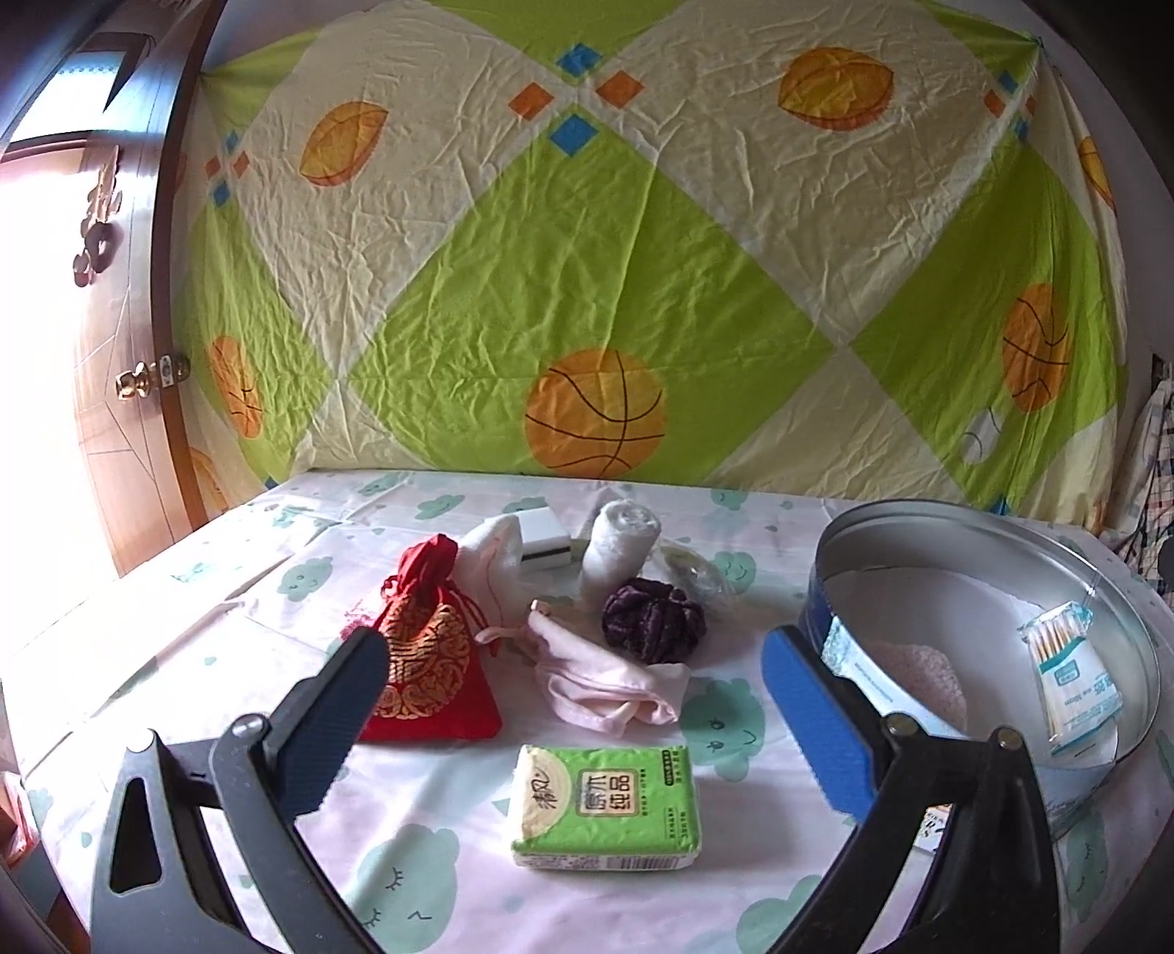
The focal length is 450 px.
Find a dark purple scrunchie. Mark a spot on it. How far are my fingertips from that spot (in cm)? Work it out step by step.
Where the fingertips would meet: pixel (572, 618), depth: about 13.1 cm
Dark purple scrunchie: pixel (650, 617), depth: about 24.2 cm
Forward = object depth - fingertip depth = 24.2 - 13.1 = 11.1 cm
Right of the fingertips: about 4.3 cm
Down from the fingertips: about 3.0 cm
Straight-line distance = sqrt(forward^2 + right^2 + down^2) = sqrt(11.1^2 + 4.3^2 + 3.0^2) = 12.3 cm
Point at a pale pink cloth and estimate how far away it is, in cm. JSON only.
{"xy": [593, 687], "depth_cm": 20.7}
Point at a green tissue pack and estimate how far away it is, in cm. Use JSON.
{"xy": [585, 809], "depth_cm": 13.4}
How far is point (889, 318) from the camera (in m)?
0.340
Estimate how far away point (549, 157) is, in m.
0.344
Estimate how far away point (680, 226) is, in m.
0.350
